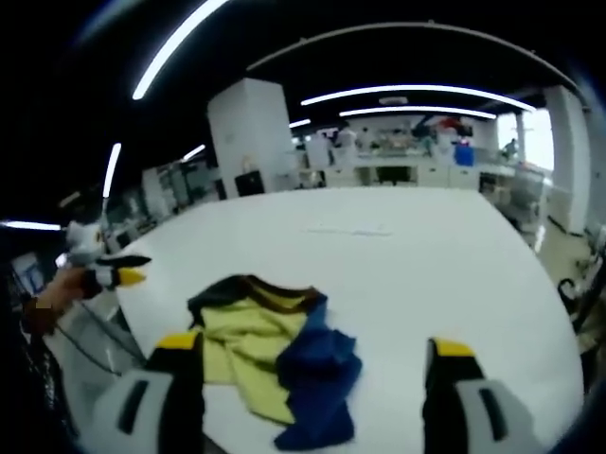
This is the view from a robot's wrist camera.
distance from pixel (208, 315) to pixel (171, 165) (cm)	644
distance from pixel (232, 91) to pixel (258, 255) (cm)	313
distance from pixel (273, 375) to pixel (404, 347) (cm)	18
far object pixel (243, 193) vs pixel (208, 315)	pixel (243, 193)
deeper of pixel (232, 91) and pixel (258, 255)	pixel (232, 91)
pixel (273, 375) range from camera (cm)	22
